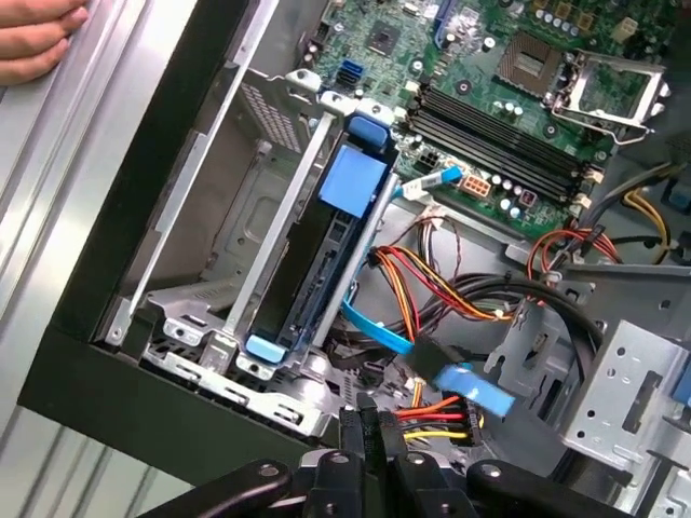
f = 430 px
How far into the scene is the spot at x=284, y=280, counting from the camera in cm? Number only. 19.1
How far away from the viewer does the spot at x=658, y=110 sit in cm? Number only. 30.0
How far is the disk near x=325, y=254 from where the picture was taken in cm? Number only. 19.2
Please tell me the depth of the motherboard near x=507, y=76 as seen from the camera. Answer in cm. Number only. 32.6
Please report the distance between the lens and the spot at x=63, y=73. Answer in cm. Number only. 34.1
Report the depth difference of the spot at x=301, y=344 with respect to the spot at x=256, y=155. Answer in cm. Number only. -14.0
